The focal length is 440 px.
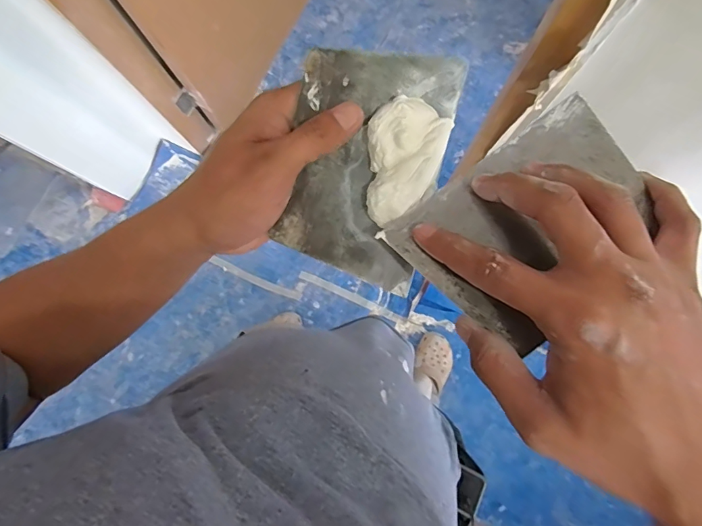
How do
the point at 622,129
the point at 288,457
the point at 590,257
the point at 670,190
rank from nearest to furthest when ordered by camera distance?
1. the point at 590,257
2. the point at 670,190
3. the point at 288,457
4. the point at 622,129

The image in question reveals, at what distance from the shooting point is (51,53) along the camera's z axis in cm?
129.8

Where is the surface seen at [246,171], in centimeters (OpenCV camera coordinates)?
(-5.5, -5.1, 23.7)

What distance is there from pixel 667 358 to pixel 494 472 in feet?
4.498

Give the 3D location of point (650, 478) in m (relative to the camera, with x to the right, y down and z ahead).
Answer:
(0.125, 0.088, 0.190)

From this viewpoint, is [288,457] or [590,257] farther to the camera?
[288,457]

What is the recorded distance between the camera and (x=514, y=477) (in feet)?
4.497

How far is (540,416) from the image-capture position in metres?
0.203

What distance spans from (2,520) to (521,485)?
1.495 m

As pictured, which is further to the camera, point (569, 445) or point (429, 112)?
point (429, 112)

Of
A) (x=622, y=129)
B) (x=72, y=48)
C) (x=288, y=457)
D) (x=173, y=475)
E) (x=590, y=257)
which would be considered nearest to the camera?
(x=590, y=257)

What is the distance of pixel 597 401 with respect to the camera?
0.188 m

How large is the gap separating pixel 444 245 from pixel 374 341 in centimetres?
29.8

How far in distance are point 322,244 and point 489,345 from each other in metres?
0.113

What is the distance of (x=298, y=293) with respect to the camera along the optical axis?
1.476 meters

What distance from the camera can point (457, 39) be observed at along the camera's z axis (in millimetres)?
1569

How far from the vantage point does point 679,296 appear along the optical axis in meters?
0.199

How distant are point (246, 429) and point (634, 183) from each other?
0.296 metres

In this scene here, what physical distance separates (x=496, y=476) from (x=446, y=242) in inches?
54.56

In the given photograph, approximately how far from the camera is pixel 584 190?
0.700 ft

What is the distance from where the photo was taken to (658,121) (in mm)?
410

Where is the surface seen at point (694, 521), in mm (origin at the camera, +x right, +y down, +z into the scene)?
(142, 105, 190)
